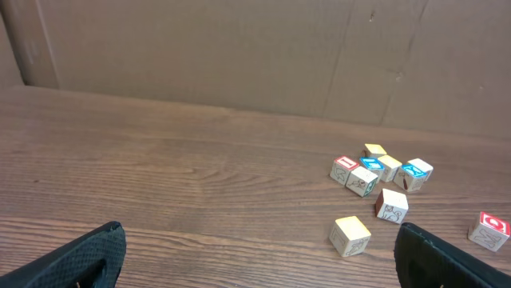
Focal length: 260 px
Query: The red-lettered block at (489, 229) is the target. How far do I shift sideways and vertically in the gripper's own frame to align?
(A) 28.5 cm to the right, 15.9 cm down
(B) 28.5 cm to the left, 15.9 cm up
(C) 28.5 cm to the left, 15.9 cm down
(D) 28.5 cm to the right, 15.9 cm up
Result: A
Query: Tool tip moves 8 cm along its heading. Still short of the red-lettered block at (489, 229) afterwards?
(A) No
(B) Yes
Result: B
